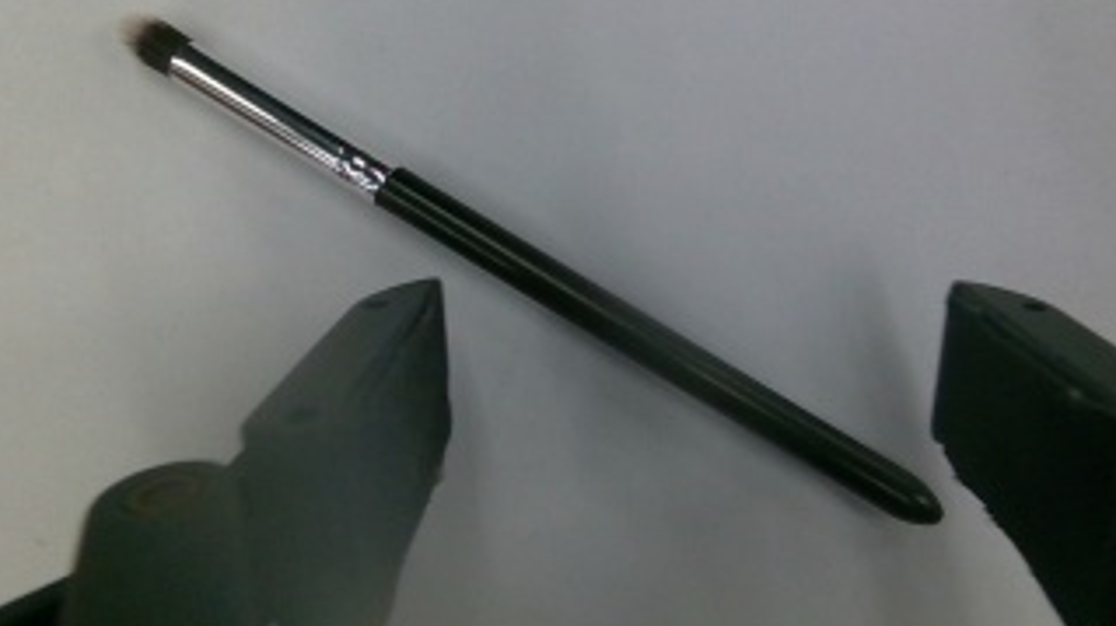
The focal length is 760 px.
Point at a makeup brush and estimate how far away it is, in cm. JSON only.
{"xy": [386, 187], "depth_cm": 12.3}
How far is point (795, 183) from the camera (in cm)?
12.5
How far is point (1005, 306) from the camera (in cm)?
8.6
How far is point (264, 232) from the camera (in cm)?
12.8
